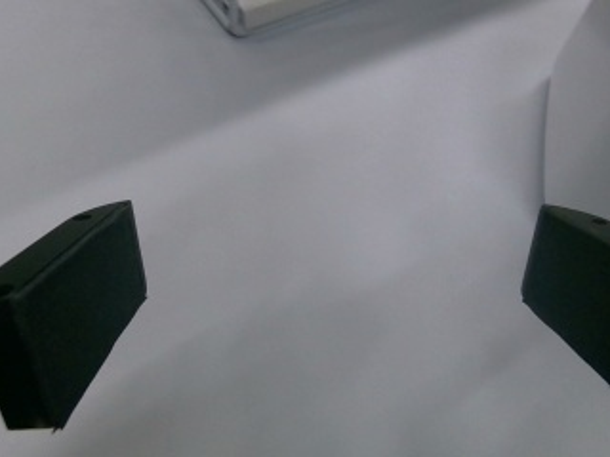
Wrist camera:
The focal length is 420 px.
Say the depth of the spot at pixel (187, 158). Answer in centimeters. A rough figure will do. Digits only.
17
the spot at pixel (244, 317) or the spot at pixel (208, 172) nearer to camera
spot at pixel (244, 317)
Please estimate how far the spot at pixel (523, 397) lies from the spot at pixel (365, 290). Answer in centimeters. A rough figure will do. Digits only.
6
